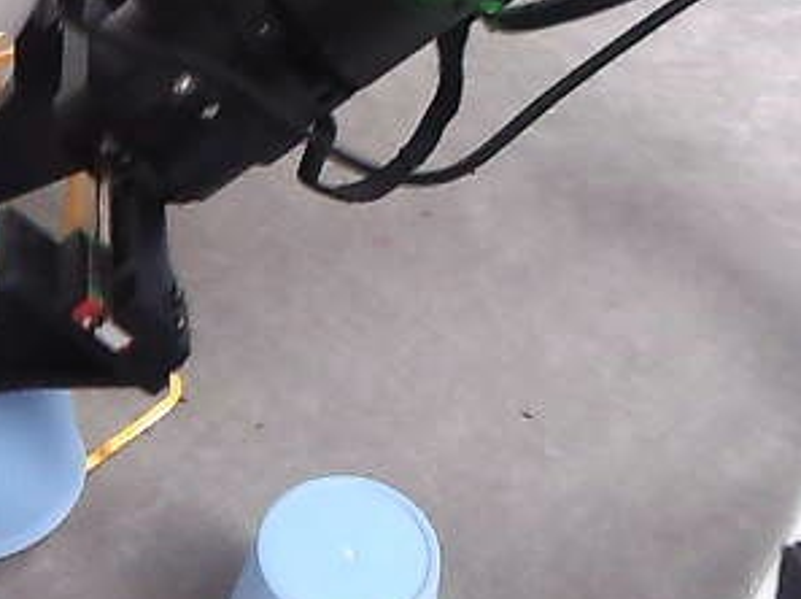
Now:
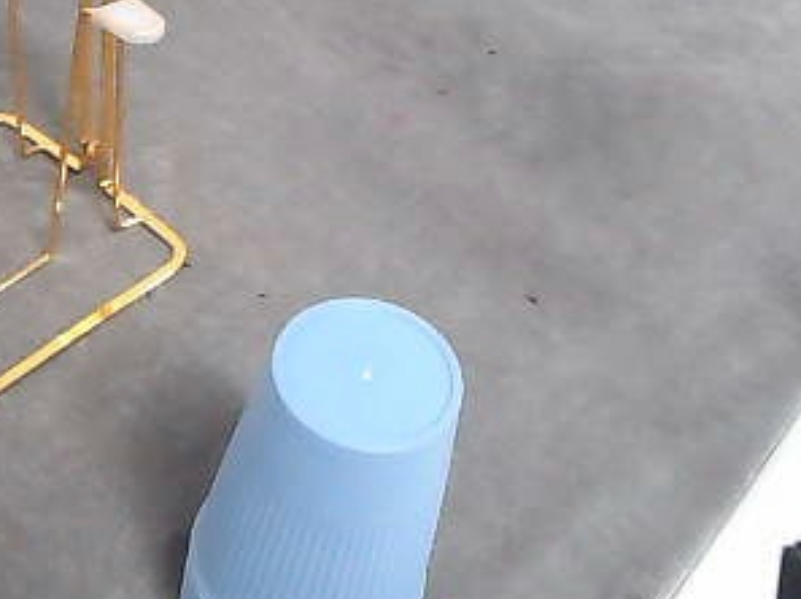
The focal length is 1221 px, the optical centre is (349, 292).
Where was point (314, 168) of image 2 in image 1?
[304, 296]
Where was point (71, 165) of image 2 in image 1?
hidden
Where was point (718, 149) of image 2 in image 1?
[700, 255]
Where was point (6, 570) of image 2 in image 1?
out of view
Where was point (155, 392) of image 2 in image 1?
[156, 530]
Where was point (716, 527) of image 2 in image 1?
out of view
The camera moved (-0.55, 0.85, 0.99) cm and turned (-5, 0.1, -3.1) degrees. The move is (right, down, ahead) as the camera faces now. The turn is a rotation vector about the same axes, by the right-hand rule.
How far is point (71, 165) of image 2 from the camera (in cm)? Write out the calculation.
In image 1: hidden, so can't triangulate
Estimated depth ≈ 58.5 cm
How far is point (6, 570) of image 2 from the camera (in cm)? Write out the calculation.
In image 1: out of view, so can't triangulate
Estimated depth ≈ 45.0 cm
